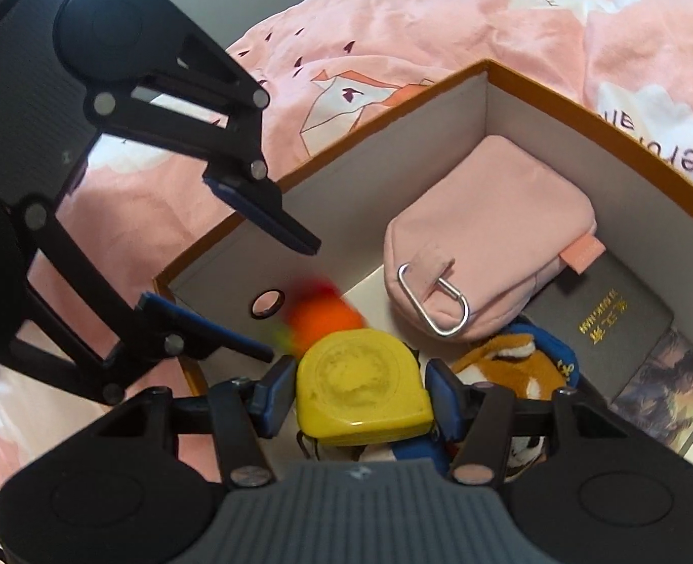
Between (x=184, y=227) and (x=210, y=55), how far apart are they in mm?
180

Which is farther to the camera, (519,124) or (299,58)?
(299,58)

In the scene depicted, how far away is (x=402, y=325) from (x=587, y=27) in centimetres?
34.2

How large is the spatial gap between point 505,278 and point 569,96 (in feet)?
0.655

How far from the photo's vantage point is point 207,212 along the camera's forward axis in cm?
27.4

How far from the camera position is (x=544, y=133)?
177 mm

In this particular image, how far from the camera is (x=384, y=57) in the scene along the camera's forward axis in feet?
0.997

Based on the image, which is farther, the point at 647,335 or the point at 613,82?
the point at 613,82

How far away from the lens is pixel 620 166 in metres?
0.144

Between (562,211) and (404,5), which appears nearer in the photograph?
(562,211)

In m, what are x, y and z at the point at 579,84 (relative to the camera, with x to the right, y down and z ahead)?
(0.200, -0.171, 0.249)

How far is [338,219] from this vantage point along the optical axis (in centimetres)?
20.1

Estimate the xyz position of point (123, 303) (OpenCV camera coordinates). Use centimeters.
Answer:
(-6.9, 0.7, 10.3)

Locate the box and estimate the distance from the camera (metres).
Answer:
(623,138), 0.132 metres

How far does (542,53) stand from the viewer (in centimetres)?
26.4

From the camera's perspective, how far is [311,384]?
0.133m

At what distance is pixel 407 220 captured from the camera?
7.87 inches

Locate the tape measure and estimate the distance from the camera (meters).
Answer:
(362,393), 0.130 meters

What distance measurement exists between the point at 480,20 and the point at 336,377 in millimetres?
365
